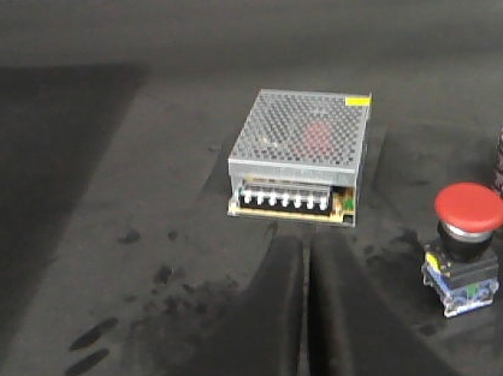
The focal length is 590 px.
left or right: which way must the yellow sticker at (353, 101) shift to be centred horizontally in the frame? Left
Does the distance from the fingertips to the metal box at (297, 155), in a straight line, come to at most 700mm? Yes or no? Yes
